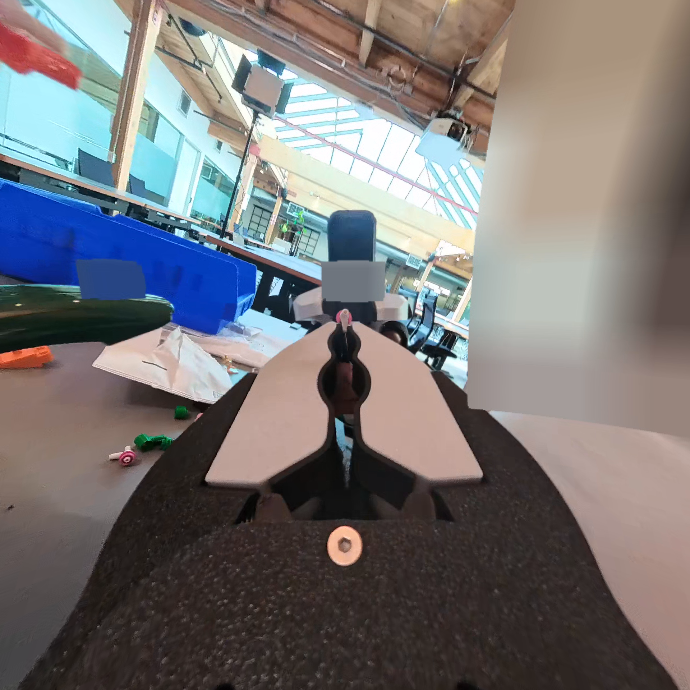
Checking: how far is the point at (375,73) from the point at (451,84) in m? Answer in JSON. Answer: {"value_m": 0.93}
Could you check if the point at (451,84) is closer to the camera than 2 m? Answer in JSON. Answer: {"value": false}
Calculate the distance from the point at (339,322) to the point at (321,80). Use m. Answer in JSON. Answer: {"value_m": 4.72}
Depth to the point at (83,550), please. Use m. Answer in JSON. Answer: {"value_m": 0.12}
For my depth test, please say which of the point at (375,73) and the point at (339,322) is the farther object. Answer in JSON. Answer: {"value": "point at (375,73)"}
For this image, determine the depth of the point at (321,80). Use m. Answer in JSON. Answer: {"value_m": 3.55}
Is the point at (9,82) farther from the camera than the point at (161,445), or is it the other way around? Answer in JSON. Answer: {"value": "point at (9,82)"}
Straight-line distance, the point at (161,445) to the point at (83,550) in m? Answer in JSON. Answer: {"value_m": 0.07}
